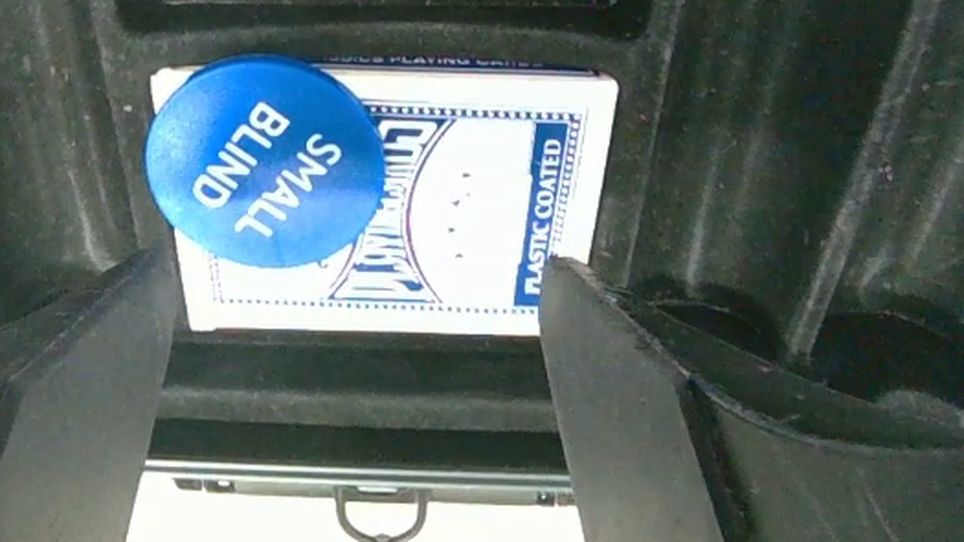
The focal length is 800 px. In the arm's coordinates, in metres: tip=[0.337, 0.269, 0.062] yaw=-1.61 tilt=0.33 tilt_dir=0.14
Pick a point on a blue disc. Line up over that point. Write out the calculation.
Blue disc: pixel (265, 169)
Where the gripper would land: (361, 210)
Offset right in the image ≈ -0.019 m
Offset up in the image ≈ 0.009 m
Image right, in the arm's axes = (cos(yaw), sin(yaw)) = (cos(-1.61), sin(-1.61)) = (-0.039, -0.999)
Image up, in the arm's axes = (-sin(yaw), cos(yaw)) = (0.999, -0.039)
Move = offset right * image right + offset up * image up = -0.019 * (-0.039, -0.999) + 0.009 * (0.999, -0.039) = (0.010, 0.019) m
Target = tip + move = (0.337, 0.269) + (0.010, 0.019) = (0.347, 0.288) m
Distance to move = sqrt(0.010^2 + 0.019^2) = 0.021 m
Already lined up (within 0.02 m)? 0.021 >= 0.02, so no
